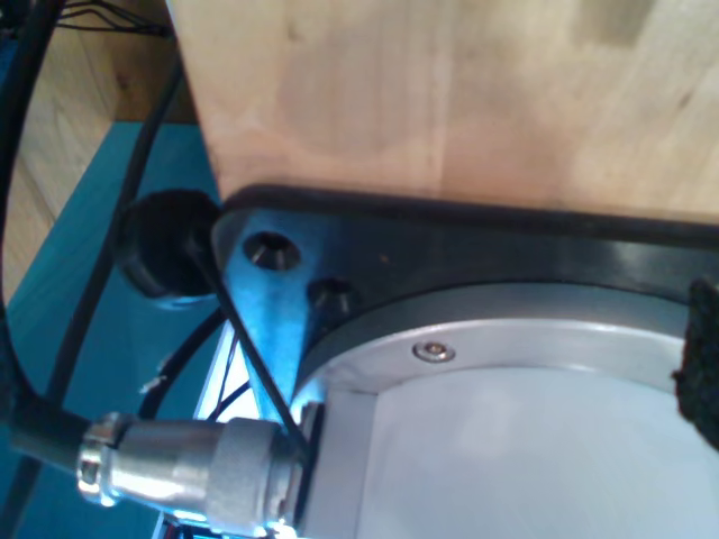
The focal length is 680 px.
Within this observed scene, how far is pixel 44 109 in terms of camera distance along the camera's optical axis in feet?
3.944

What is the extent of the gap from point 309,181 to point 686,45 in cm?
6.2

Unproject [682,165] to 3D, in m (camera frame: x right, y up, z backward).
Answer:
(0.050, 0.017, -0.107)

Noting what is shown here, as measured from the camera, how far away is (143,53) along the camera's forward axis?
3.527 ft

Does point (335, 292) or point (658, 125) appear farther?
point (335, 292)

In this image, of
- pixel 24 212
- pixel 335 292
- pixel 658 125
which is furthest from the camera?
pixel 24 212

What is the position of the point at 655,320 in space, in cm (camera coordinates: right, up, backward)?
(5.3, -0.8, -12.2)

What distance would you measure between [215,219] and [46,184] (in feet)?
4.464

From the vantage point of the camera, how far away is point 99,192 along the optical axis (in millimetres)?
1137

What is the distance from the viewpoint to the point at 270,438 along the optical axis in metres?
0.149

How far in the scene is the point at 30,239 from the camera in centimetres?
151.4

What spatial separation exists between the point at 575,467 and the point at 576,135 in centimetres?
5.6

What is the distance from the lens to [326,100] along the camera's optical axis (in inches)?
4.19

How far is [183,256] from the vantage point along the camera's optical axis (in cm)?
13.8

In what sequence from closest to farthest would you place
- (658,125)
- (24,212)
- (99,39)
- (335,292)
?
(658,125)
(335,292)
(99,39)
(24,212)

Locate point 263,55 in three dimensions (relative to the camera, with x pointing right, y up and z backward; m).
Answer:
(-0.014, 0.032, -0.102)

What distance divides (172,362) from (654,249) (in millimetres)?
149

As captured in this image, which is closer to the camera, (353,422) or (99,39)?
(353,422)

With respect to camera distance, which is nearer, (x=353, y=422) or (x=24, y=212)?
(x=353, y=422)

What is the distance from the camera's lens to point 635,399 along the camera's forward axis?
0.129m

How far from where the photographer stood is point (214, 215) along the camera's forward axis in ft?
0.462

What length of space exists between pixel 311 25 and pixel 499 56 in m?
0.027

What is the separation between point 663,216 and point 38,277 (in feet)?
3.511
